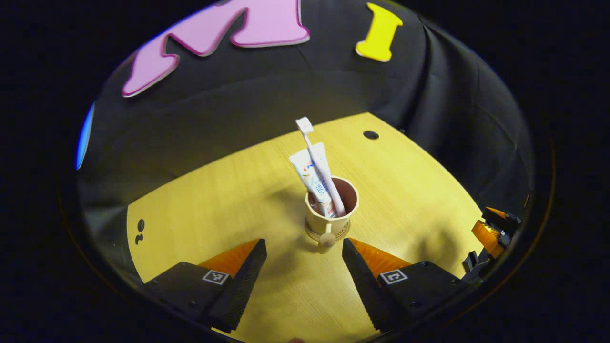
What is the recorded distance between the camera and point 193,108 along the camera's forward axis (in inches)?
7.68

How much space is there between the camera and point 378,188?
30.3cm

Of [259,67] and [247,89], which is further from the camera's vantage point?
[247,89]

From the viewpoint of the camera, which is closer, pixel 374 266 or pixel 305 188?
pixel 374 266

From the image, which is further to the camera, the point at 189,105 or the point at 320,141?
the point at 320,141

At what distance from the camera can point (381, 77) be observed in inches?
12.64

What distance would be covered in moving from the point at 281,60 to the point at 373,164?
329 mm

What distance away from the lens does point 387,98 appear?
1.404 ft

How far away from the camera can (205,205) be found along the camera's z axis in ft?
0.916

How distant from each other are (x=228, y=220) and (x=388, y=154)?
16.77 inches

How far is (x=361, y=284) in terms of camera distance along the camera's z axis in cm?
7.5

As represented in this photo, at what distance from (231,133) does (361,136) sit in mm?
358

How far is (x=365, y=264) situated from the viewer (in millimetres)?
89

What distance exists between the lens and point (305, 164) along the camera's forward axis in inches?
6.54

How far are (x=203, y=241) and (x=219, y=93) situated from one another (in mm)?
315

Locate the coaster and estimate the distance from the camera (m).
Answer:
(311,233), 0.246 m

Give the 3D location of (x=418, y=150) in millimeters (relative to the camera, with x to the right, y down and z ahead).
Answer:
(364, -89, 385)

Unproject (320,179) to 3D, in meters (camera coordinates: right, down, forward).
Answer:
(0.019, 0.006, 0.179)
